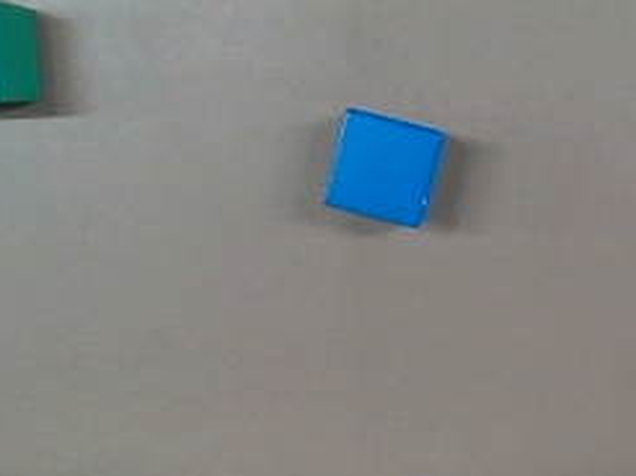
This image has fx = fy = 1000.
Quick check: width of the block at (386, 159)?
4.9 cm
